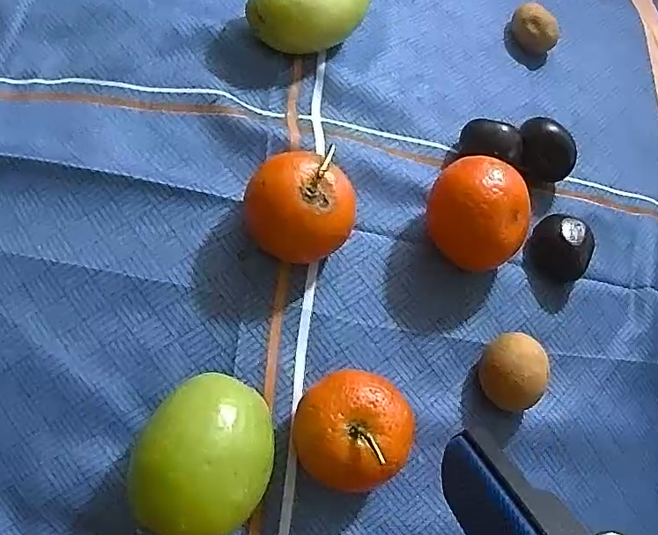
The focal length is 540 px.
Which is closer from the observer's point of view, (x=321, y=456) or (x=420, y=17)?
(x=321, y=456)

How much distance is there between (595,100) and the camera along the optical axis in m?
0.242

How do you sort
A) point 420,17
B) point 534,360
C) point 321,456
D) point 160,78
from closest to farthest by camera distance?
point 321,456, point 534,360, point 160,78, point 420,17

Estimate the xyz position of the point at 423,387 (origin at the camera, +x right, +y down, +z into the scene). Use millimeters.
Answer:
(34, 41, 183)

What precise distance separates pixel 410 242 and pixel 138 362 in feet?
0.343

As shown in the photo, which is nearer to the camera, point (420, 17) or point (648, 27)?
point (420, 17)

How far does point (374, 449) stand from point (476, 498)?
5.3 centimetres

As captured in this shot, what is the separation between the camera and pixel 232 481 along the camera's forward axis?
133 millimetres

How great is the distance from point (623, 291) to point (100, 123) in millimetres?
227

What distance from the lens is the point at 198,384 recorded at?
5.71 inches

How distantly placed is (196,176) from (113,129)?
0.124 feet

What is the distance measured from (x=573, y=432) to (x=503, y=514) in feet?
0.400

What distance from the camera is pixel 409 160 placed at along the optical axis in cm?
20.8

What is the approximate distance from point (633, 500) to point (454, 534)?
88 mm

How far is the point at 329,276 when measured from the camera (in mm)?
187

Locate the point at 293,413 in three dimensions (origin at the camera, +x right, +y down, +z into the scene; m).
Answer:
(-0.010, 0.047, 0.170)

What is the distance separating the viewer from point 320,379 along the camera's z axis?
0.176 meters

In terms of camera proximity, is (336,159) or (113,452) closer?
(113,452)

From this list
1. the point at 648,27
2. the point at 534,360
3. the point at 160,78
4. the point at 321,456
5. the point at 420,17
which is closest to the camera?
the point at 321,456

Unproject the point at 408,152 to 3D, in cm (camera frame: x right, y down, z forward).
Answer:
(3.2, -4.5, 20.9)

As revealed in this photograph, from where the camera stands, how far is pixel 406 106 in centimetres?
21.5

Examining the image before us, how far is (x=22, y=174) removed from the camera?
0.174 meters

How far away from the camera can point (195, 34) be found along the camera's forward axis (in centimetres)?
20.4
